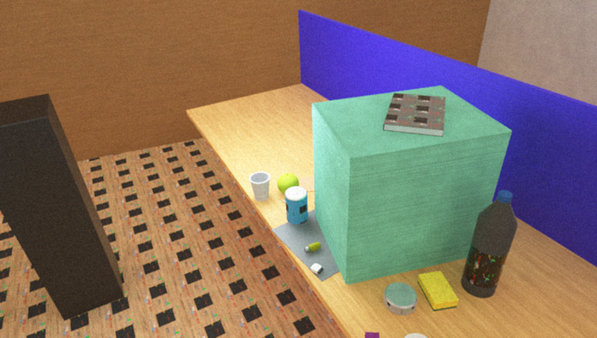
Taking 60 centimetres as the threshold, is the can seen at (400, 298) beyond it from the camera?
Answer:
yes
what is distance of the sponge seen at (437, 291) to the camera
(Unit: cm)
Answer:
102.3 centimetres
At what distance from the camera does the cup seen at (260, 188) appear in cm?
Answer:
138.9 centimetres
